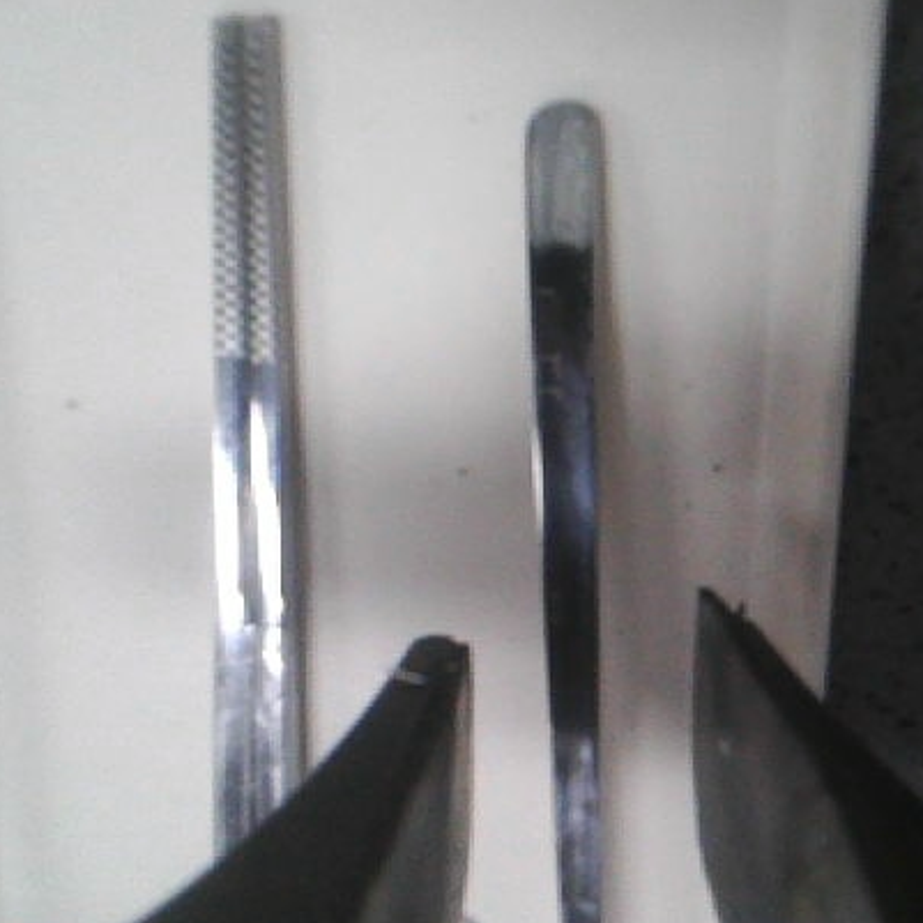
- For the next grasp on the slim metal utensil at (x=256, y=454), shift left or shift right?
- left
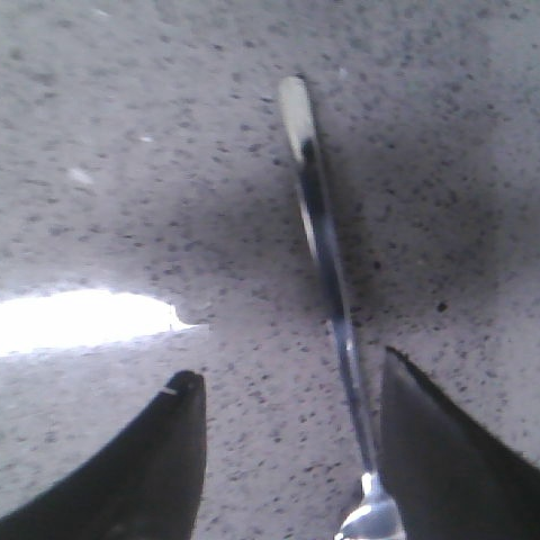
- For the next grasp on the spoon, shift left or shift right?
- right
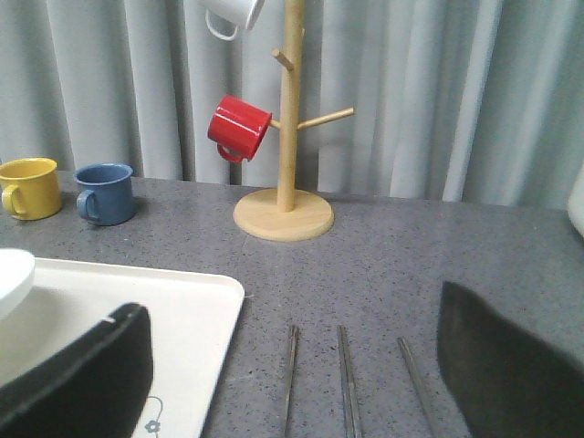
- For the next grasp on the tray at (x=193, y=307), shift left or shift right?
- left
